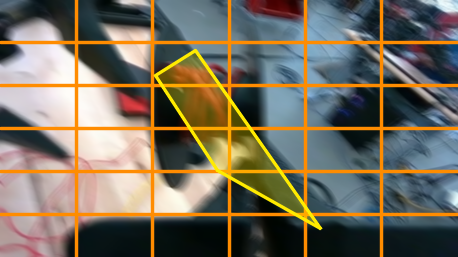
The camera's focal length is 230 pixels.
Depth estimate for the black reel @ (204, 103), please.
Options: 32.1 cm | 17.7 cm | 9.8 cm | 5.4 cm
9.8 cm
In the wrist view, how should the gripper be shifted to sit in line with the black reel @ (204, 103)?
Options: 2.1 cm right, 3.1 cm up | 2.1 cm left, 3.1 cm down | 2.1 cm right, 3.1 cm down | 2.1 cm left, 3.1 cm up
2.1 cm left, 3.1 cm up
